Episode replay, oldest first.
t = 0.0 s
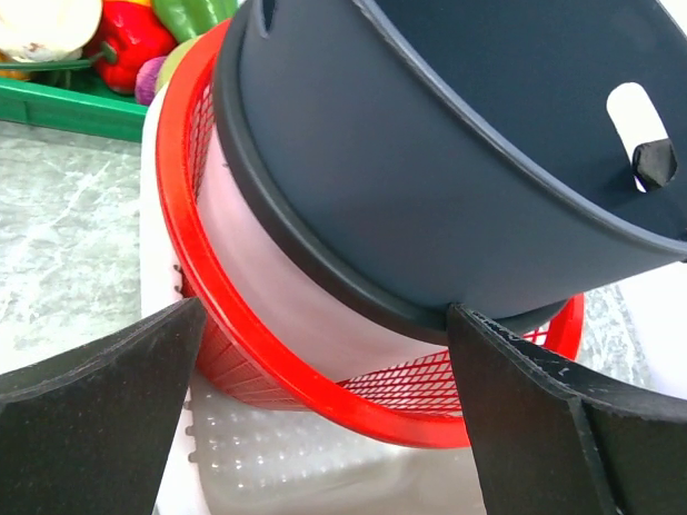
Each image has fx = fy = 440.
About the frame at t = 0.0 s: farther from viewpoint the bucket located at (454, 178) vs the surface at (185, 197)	the surface at (185, 197)
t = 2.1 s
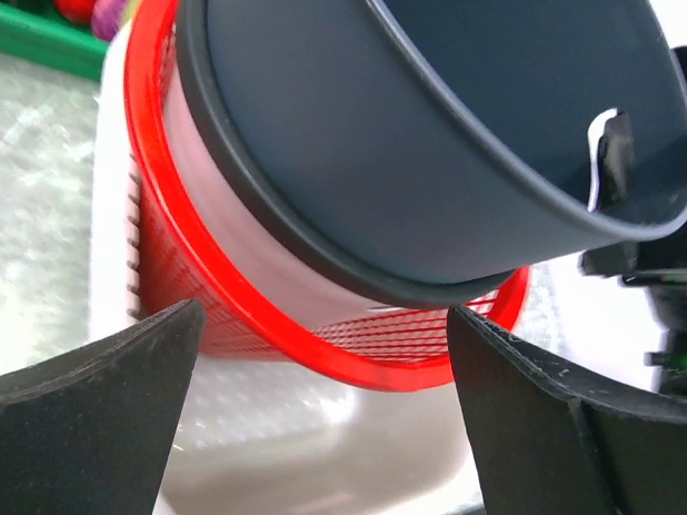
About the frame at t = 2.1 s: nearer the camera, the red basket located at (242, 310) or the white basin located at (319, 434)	the red basket
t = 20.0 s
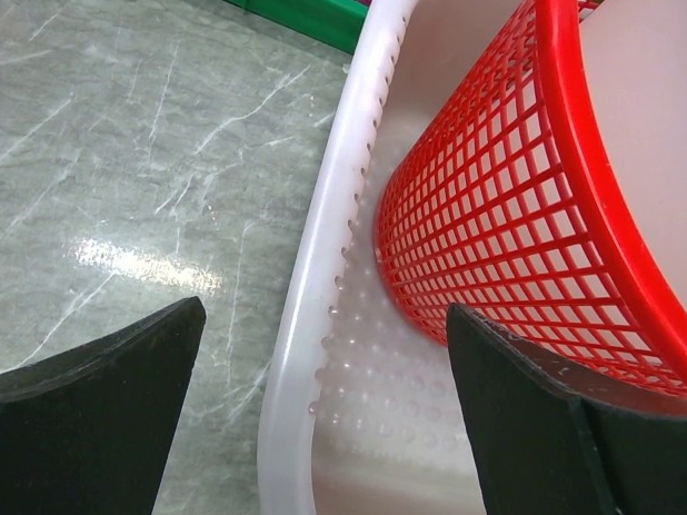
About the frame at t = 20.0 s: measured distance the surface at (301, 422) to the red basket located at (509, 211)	11.1 centimeters
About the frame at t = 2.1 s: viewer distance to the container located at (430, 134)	9.8 centimeters
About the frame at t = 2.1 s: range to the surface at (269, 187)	13.9 centimeters
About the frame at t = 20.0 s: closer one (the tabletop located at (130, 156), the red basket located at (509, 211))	the red basket
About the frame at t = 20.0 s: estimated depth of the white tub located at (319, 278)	16.6 centimeters
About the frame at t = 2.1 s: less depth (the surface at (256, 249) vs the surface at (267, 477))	the surface at (256, 249)
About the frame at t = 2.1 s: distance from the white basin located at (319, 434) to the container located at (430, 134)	40.2 centimeters
